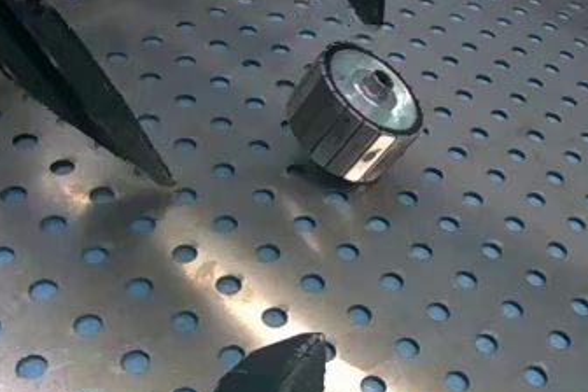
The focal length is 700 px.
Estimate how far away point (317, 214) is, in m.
0.215
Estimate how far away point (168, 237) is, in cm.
19.5
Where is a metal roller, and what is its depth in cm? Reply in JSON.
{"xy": [354, 111], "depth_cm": 20.5}
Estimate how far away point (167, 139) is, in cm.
21.9
